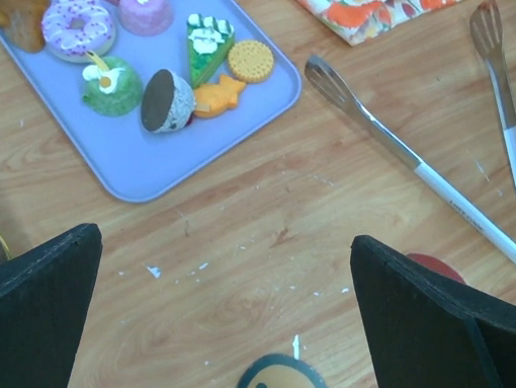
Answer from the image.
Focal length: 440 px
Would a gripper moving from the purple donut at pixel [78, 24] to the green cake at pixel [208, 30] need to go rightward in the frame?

yes

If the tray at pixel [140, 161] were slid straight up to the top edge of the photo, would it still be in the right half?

no

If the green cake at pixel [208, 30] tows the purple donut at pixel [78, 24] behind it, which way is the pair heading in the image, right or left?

right

